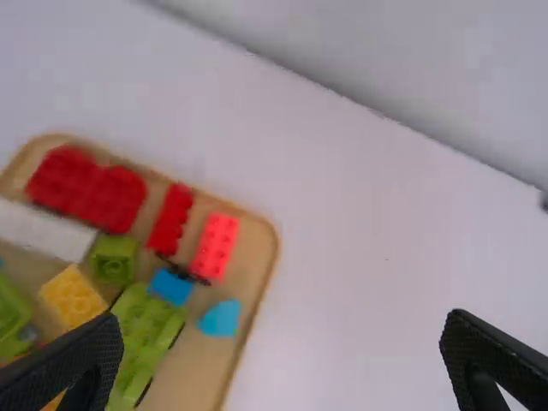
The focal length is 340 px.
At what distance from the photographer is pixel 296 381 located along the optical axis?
317mm

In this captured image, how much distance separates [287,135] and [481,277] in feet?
0.944

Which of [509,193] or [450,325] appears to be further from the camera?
[509,193]

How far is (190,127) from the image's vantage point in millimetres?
375

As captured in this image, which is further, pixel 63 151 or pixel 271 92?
pixel 271 92

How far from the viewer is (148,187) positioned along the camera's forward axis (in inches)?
13.29

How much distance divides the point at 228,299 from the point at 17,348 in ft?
0.545

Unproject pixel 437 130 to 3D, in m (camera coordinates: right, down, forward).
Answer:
(0.212, -0.107, 0.453)

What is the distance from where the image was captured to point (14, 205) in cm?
29.9

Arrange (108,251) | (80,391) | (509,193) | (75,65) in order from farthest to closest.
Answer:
(509,193), (75,65), (108,251), (80,391)

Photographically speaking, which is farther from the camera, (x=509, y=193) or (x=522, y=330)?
(x=509, y=193)

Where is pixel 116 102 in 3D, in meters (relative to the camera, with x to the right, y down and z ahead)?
(-0.182, -0.117, 0.364)

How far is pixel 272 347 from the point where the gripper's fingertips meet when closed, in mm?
248

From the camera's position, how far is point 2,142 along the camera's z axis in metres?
0.325

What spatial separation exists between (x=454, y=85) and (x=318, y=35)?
166 millimetres

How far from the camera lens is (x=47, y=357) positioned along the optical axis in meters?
0.067

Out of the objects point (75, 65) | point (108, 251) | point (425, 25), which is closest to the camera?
point (108, 251)

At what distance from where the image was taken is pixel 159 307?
28.4cm

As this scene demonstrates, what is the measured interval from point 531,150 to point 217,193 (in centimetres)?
40.4

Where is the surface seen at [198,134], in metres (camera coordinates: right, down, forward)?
(-0.093, -0.083, 0.373)

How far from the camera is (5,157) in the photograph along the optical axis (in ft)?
1.054

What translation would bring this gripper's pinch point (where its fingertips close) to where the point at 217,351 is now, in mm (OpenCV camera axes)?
(-60, 97, 212)

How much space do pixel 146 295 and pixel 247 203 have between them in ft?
0.449

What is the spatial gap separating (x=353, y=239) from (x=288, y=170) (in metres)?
0.106

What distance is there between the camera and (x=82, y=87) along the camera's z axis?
1.185 ft

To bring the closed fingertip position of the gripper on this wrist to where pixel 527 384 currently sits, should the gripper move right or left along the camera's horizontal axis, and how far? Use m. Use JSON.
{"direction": "right", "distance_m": 0.047}

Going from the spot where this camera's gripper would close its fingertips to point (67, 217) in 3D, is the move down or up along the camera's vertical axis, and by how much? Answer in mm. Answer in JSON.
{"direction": "up", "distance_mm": 26}
